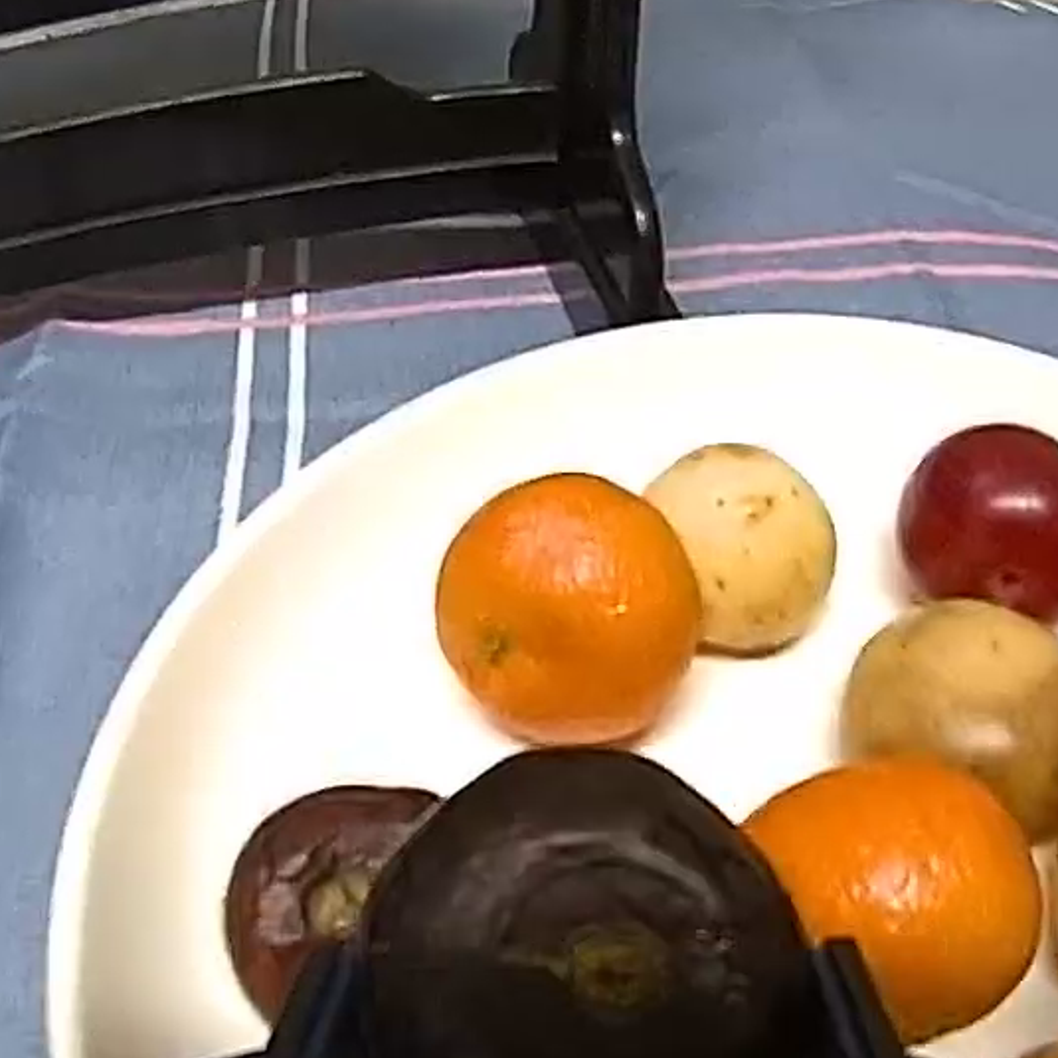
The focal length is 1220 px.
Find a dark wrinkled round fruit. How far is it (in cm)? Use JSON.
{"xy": [307, 867], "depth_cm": 17.0}
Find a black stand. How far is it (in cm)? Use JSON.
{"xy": [133, 178], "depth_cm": 26.3}
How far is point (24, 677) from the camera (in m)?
0.218
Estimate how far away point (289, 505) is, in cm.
21.1
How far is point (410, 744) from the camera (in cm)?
20.7
